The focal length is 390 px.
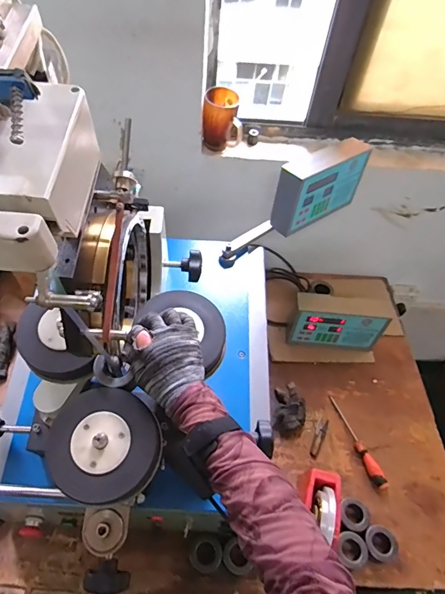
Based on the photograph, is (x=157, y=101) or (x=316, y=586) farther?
(x=157, y=101)

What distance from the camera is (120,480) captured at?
45.1 centimetres

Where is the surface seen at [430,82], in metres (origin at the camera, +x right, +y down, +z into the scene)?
(0.461, -0.478, 0.889)

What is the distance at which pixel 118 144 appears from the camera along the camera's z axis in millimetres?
889

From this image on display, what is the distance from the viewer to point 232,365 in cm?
77.0

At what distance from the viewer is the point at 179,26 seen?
0.719m

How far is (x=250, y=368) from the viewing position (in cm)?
76.7

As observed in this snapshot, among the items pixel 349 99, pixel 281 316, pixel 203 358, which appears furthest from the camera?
pixel 281 316

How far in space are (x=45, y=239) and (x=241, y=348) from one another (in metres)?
0.604

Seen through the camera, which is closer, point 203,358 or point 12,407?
point 203,358

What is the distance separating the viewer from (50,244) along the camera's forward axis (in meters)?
0.219

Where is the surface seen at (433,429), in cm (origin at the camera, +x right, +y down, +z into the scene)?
(48.6, 30.5, 92.7)

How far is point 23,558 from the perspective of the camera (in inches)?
28.37

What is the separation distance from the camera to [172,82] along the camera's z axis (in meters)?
0.796

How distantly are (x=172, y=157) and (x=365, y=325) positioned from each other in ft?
2.057

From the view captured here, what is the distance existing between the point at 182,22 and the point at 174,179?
1.108 ft

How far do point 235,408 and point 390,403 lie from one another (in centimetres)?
45.4

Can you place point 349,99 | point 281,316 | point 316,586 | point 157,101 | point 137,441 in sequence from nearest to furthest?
point 316,586, point 137,441, point 157,101, point 349,99, point 281,316

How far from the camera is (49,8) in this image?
670mm

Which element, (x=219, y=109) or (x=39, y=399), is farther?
(x=219, y=109)

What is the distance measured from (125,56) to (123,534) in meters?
0.826

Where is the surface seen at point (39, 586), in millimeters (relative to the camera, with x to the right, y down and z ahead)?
(-336, 532, 699)

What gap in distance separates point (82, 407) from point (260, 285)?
0.494 meters
